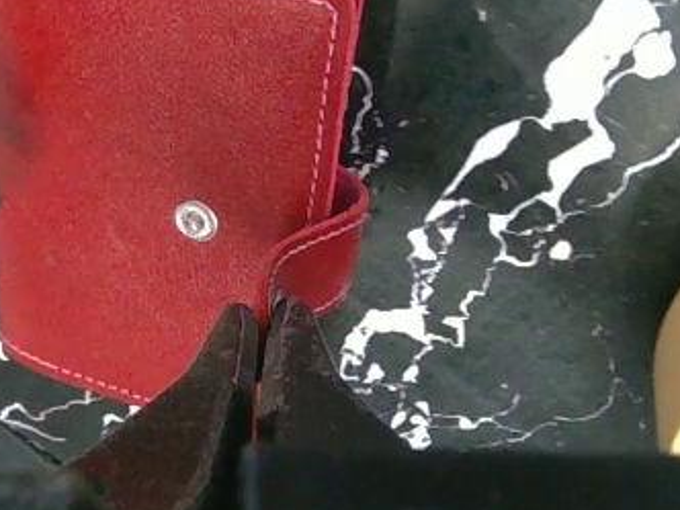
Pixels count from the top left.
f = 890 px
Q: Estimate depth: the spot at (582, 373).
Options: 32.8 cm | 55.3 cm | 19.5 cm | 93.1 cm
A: 19.5 cm
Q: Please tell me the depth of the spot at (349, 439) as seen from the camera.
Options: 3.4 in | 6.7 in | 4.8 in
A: 3.4 in
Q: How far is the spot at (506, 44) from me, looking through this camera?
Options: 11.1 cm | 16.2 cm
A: 16.2 cm
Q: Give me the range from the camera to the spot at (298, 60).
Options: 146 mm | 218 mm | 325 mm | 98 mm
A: 146 mm
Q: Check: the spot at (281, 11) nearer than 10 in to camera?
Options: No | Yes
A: Yes
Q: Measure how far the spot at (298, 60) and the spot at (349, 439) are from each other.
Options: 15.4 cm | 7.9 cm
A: 7.9 cm
